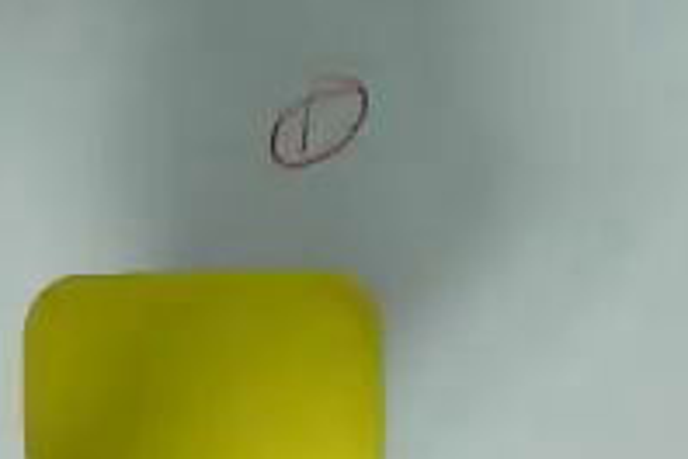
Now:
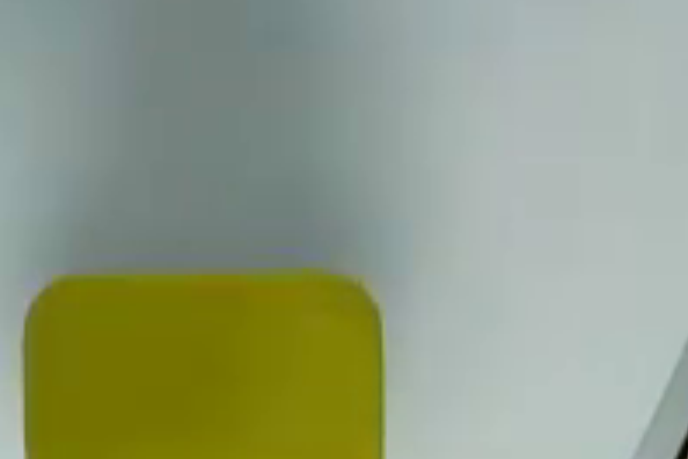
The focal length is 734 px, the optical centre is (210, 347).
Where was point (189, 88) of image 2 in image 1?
out of view
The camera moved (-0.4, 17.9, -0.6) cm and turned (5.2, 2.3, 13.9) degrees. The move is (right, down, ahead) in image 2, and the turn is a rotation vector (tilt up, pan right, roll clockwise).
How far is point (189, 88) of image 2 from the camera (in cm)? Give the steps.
In image 1: out of view, so can't triangulate
Depth by eye ≈ 21.5 cm
